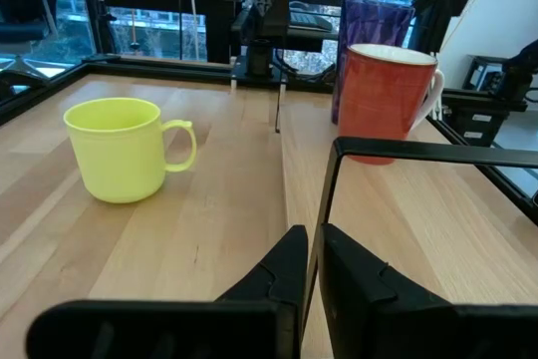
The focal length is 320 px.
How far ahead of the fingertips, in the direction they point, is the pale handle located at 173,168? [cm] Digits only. 28
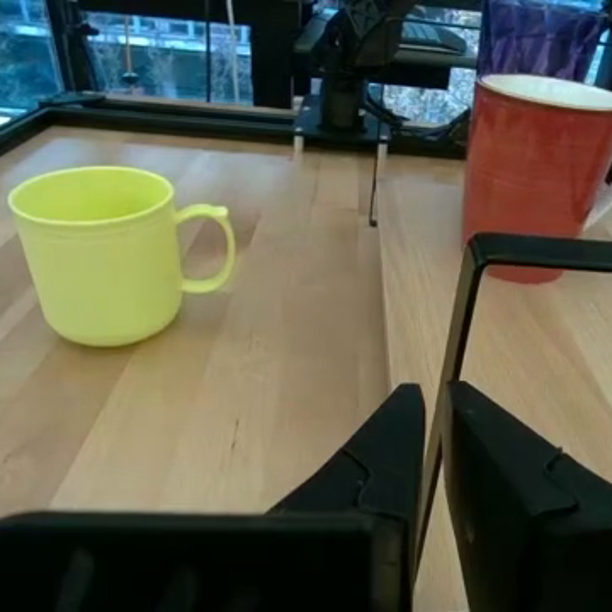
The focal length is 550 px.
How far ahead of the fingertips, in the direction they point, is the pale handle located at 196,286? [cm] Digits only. 28
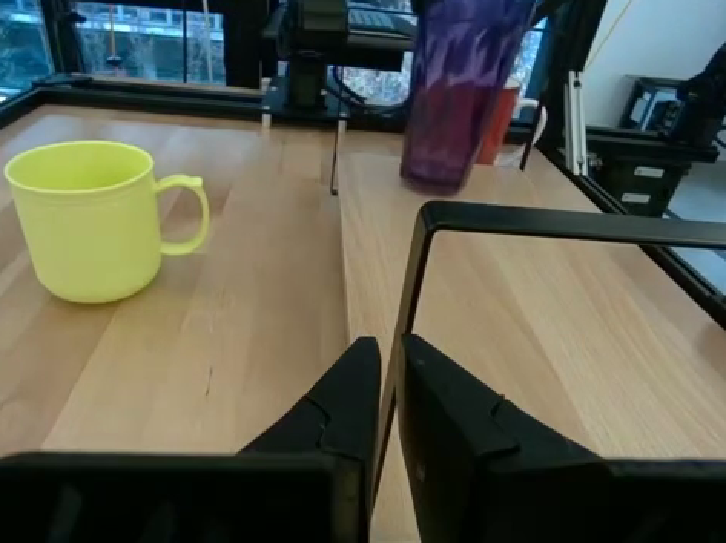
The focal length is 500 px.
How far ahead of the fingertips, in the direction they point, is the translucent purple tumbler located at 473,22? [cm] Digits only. 34
